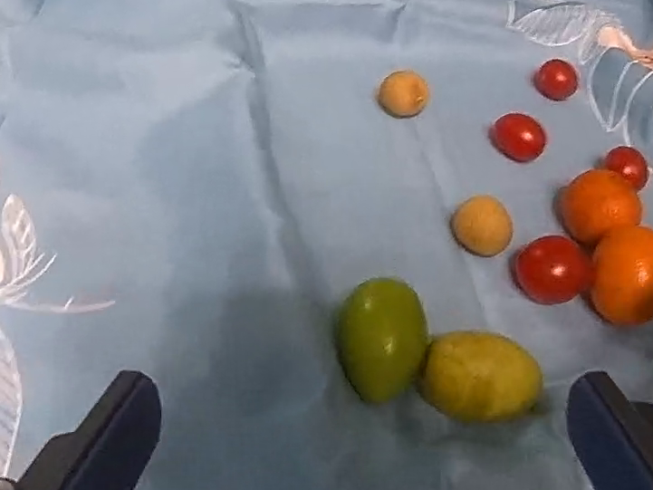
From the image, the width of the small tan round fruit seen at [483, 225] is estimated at 2.8cm.
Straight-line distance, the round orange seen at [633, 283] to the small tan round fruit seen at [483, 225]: 7.2cm.
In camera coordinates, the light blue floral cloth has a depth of 23.7cm.
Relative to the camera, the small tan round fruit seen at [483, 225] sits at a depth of 24.3cm.
